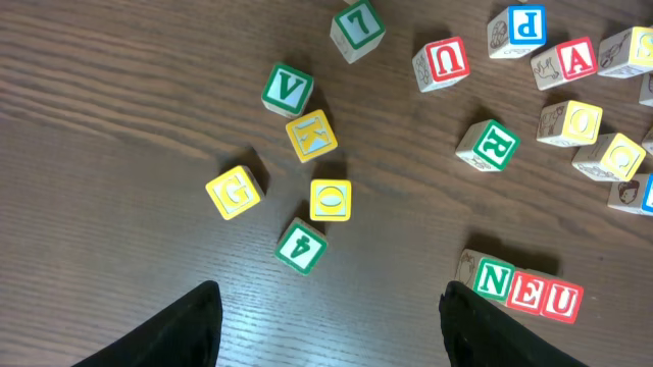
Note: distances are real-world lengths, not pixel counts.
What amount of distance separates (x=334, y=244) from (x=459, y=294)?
19.4cm

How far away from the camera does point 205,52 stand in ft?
0.86

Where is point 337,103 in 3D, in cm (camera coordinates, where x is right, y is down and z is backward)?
(0.7, -6.6, -27.2)

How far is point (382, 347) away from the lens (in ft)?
0.92

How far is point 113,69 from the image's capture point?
0.26 metres

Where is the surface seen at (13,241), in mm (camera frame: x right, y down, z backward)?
(-245, 44, -255)

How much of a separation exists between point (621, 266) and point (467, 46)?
24.1cm

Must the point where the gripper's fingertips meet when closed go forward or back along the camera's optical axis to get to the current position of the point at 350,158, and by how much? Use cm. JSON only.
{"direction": "forward", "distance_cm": 17.9}

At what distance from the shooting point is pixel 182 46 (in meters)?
0.26

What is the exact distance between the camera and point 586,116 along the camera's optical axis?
258mm

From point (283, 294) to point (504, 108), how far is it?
245 mm

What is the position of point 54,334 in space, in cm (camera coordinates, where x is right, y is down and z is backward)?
(-21.7, 12.0, -25.9)

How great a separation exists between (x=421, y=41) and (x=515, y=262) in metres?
0.21

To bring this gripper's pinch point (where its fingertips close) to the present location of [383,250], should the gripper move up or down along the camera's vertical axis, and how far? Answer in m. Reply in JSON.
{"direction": "down", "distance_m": 0.022}

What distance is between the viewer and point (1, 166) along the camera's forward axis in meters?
0.25

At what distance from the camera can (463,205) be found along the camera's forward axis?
0.927 ft

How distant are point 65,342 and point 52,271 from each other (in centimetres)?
5.7

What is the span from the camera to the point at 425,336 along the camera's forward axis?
283 millimetres

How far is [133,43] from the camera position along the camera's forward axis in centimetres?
25.9

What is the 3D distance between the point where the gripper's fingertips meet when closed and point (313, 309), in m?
0.19

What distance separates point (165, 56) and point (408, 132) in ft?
0.67

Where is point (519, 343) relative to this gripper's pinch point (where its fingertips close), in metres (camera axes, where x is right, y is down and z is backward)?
(0.036, -0.004, 0.035)
